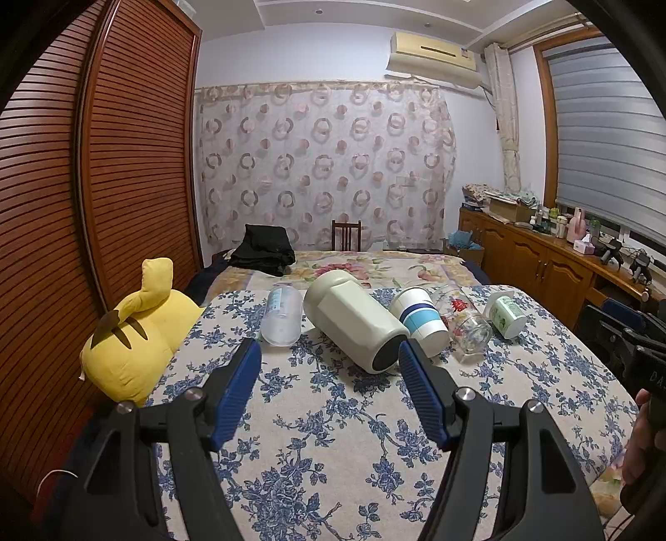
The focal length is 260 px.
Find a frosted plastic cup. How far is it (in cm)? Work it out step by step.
Position in the image: (281, 322)
Opposite edges: (263, 314), (301, 316)
Size in pixels = sqrt((301 - 263)^2 + (316 - 314)^2) = 38 px
Real size: about 5.1 cm
Depth = focal length * real size / size in pixels = 260 * 5.1 / 38 = 34.9 cm
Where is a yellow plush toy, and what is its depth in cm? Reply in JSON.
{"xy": [135, 341], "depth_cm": 45.1}
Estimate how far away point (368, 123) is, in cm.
182.5
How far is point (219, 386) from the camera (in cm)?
7.8
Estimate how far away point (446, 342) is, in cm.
30.2
